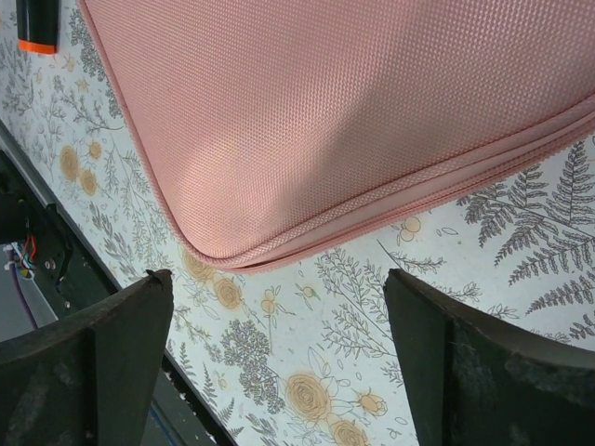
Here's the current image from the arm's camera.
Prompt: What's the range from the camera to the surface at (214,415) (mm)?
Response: 386 mm.

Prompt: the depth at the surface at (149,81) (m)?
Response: 0.208 m.

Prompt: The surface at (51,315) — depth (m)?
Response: 0.524 m.

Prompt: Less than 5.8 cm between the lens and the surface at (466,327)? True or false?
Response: False.

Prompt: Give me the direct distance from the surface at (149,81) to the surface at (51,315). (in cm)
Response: 45.2 cm.

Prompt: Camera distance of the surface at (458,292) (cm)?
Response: 24.2 cm.

